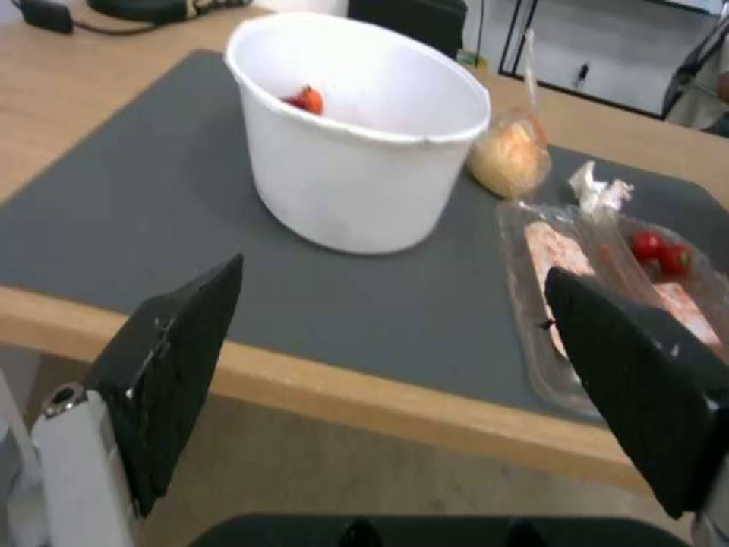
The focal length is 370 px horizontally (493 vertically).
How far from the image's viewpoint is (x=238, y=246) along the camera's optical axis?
0.294 metres

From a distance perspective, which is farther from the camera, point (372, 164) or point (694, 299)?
point (694, 299)

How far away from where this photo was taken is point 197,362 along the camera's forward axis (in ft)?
0.308

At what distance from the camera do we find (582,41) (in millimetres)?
2740

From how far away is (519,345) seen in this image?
0.286 meters

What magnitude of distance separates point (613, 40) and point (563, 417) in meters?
3.306

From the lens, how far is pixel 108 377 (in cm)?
7.2

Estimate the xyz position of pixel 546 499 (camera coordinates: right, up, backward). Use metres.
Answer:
(0.529, -0.488, -1.055)

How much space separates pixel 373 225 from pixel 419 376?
0.094 m

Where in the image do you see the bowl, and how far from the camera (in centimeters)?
(358, 152), 24.6 centimeters

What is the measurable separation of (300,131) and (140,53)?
1.255 ft

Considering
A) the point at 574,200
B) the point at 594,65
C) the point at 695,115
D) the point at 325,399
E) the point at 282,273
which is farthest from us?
the point at 594,65

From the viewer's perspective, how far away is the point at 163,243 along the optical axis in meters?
0.279

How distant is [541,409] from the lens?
25.2 cm

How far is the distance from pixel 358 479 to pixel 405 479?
0.132m

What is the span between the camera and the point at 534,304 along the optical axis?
0.316m

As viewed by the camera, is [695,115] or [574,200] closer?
[574,200]

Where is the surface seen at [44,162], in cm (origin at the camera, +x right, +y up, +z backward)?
(-27.2, 7.2, -31.0)
